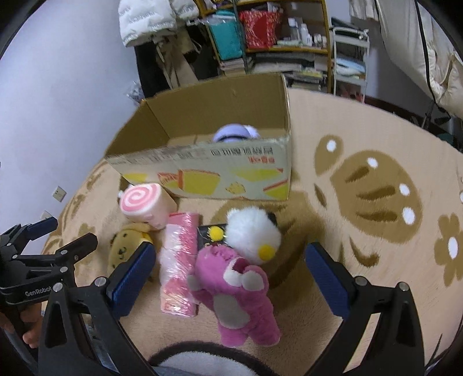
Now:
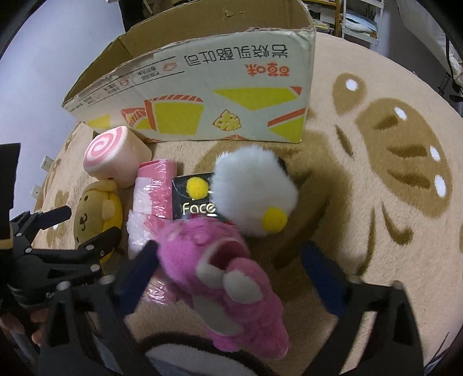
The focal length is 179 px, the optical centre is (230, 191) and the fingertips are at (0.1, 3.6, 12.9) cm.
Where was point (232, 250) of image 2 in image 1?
[246, 263]
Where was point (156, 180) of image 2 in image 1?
[183, 227]
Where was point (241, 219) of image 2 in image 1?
[245, 252]
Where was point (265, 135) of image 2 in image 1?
[261, 197]
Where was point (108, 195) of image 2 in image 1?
[143, 235]
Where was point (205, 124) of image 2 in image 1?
[220, 189]
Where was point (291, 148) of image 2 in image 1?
[280, 204]
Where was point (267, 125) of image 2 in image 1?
[262, 190]
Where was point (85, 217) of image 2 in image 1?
[124, 250]
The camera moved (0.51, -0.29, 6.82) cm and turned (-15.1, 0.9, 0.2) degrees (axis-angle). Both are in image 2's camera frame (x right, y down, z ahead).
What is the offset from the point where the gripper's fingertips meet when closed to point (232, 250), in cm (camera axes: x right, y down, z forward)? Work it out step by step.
Match in image 1: (246, 263)
Lens distortion: too large to triangulate
Depth by eye ≈ 8.6 cm
Right of the camera = (x - centre x) · depth / focal length = (232 - 230) · 8.6 / 179 = 0.1 cm
Down from the camera = (y - centre y) · depth / focal length = (250 - 191) · 8.6 / 179 = 2.8 cm
From the fingertips = (right, down, depth) - fingertips = (0.1, 2.8, 8.6) - (0.1, 3.6, 12.9) = (0.0, -0.8, -4.3) cm
Would closing now pinch that exact spot? no
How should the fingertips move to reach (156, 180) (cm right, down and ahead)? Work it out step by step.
Match in image 1: (183, 227)
Lens distortion: too large to triangulate
Depth by eye ≈ 15.2 cm
Right of the camera ≈ -6.7 cm
Down from the camera ≈ -1.0 cm
From the fingertips = (right, down, depth) - fingertips = (-6.7, -1.0, 15.2) - (0.1, 3.6, 12.9) = (-6.8, -4.6, 2.3) cm
Would closing now pinch that exact spot? no
